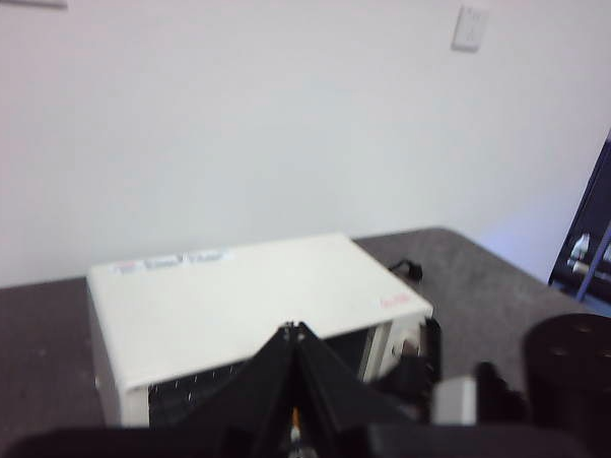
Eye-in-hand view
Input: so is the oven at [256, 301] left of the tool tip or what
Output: Yes.
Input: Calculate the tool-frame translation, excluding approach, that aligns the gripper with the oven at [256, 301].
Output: Left 0.044 metres, down 0.171 metres.
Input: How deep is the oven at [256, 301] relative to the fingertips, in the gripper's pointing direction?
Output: 0.360 metres.
